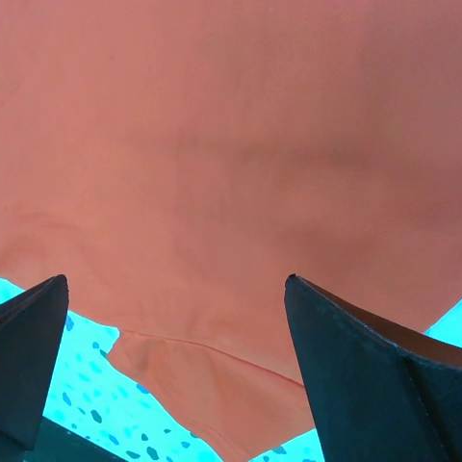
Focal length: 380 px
Distance of the cloth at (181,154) from the gripper fingertips? Round it. 0.11 m.
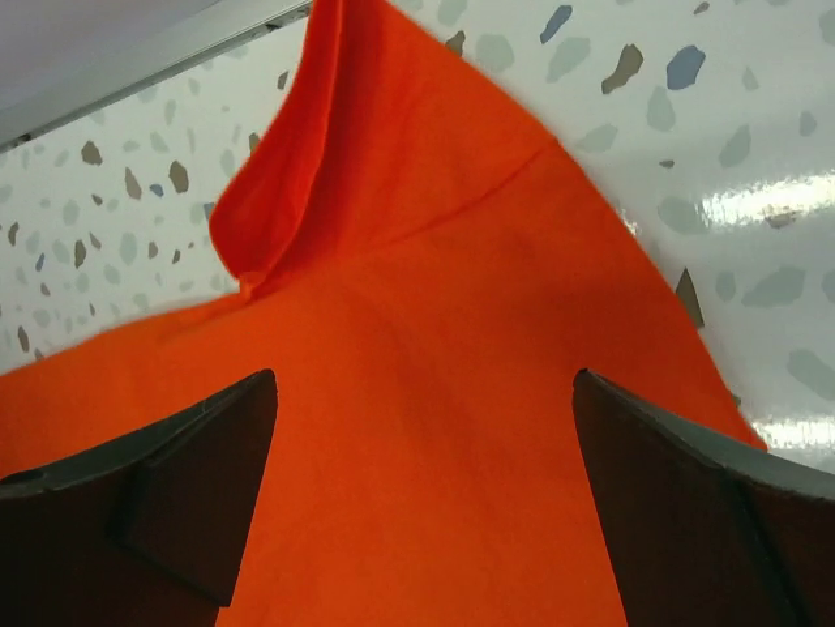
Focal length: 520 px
Distance of the bright orange-red t-shirt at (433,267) from the gripper fingertips? Round it. 0.10 m.
